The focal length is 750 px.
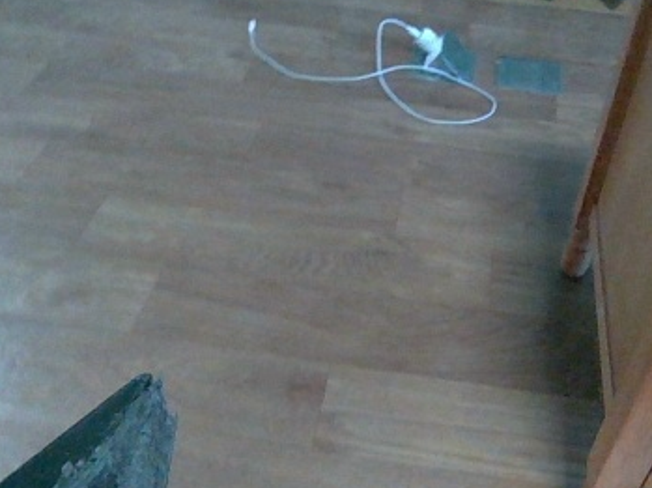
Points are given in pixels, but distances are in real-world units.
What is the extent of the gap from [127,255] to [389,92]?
0.574 metres

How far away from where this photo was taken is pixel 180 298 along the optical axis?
3.140ft

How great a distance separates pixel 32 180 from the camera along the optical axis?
114.2cm

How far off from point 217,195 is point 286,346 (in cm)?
31.2

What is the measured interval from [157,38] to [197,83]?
0.645 ft

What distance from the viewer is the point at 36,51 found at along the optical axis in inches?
56.79

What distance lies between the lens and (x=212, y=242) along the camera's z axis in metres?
1.037

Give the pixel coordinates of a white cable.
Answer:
[380,77]

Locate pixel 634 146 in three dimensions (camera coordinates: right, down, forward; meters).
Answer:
(0.298, -0.094, 0.697)

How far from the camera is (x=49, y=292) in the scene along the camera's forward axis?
965 millimetres

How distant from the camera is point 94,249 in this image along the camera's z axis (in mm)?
1025

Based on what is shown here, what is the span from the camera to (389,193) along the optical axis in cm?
111.7

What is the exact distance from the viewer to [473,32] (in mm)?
1545

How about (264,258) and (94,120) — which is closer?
(264,258)

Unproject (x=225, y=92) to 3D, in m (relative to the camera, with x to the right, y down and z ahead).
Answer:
(-0.174, -0.265, 1.335)

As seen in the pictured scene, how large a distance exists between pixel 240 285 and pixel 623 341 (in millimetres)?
505

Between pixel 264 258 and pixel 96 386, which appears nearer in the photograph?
pixel 96 386

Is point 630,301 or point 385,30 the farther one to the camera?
point 385,30
